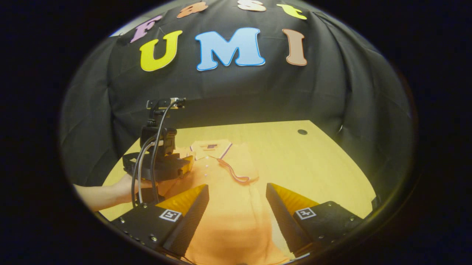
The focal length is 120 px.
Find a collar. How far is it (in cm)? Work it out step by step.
Location: (214, 148)
Opposite edges: (192, 151), (229, 148)
Span in pixels = √((229 − 192)² + (151 − 148)²) = 37 px
True span ≈ 14.9 cm
Distance = focal length × true span ÷ span in pixels = 120 × 14.9 ÷ 37 = 48.3 cm
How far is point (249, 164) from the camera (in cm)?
36.4
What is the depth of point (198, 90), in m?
0.550
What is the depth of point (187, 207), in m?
0.084
